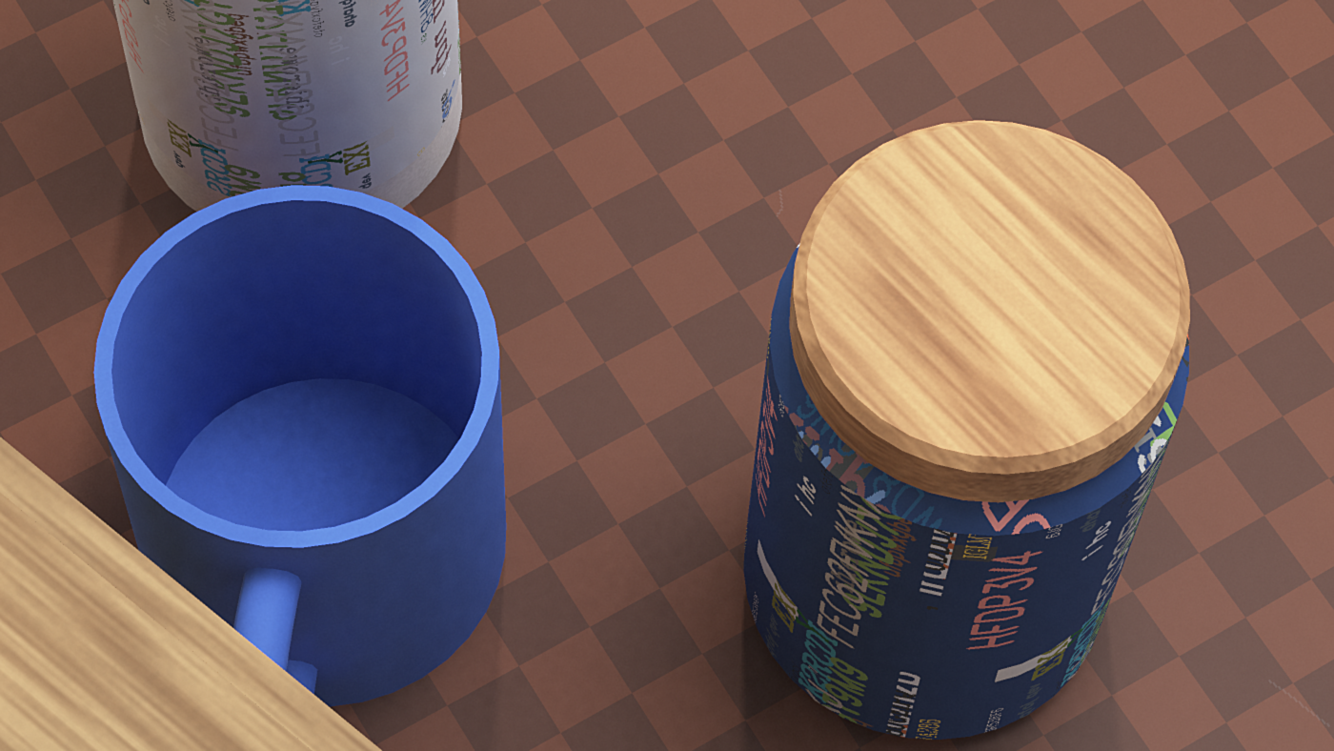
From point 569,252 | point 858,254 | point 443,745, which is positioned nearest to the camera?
point 858,254

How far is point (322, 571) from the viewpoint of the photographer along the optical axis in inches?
23.33

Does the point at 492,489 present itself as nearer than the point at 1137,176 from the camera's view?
Yes

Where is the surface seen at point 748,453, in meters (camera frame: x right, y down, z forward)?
(0.016, 0.015, 0.676)

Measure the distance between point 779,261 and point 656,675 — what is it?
0.093 metres

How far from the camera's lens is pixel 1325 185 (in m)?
0.706

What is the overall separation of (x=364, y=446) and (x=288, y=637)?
8.8cm

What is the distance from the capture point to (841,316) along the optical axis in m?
0.553

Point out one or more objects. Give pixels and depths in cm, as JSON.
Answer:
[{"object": "jar", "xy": [960, 425], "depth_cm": 54.5}]

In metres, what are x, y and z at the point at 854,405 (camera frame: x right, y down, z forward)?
(0.030, 0.005, 0.547)

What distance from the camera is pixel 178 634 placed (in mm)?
310

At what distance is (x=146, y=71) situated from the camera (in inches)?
25.87

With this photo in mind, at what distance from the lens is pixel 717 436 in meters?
0.678

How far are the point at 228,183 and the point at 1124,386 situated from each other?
208 millimetres

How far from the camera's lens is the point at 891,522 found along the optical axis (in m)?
0.563

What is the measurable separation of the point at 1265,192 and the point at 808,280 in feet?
0.594

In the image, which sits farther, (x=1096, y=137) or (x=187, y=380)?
(x=1096, y=137)

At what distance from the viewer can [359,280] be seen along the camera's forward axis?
637 mm
